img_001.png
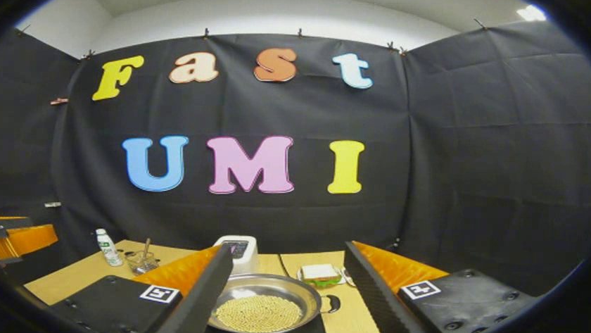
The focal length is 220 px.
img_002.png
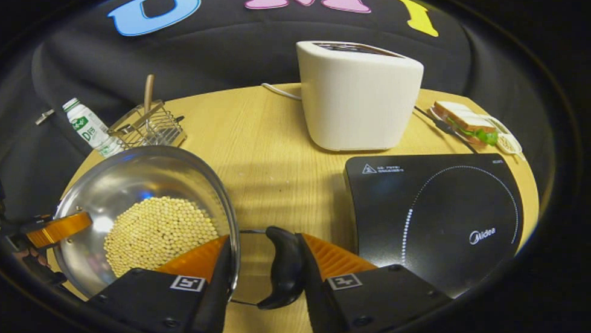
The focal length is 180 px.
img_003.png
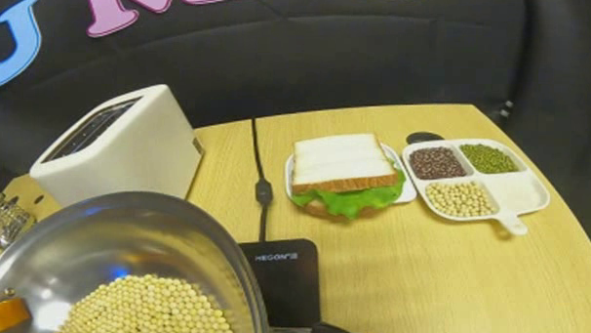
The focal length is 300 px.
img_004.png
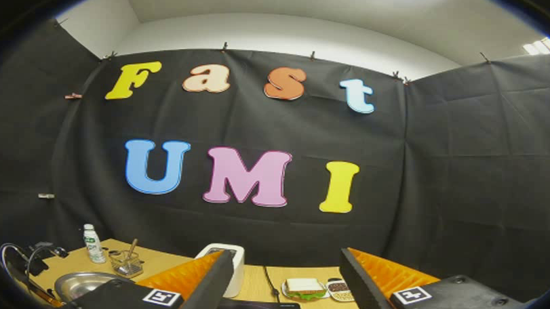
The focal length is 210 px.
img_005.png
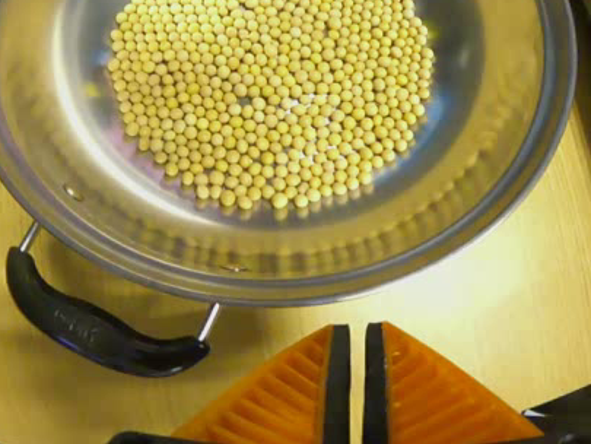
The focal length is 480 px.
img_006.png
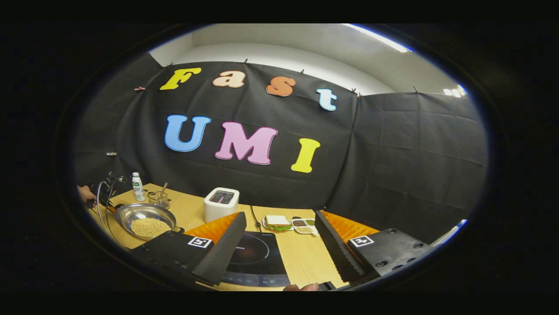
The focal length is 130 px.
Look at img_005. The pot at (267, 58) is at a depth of 9.3 inches.
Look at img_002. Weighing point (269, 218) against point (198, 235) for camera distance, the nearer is point (198, 235).
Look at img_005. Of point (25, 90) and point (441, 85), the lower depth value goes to point (25, 90).
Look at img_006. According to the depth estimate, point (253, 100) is 29.9 inches from the camera.
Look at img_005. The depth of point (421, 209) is 8.0 inches.
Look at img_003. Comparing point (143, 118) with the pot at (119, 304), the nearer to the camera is the pot at (119, 304).
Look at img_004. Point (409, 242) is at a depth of 29.8 inches.
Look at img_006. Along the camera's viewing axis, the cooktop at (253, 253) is 13.1 inches out.
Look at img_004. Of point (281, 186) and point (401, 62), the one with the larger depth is point (401, 62).
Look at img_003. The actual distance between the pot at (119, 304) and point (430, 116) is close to 20.2 inches.
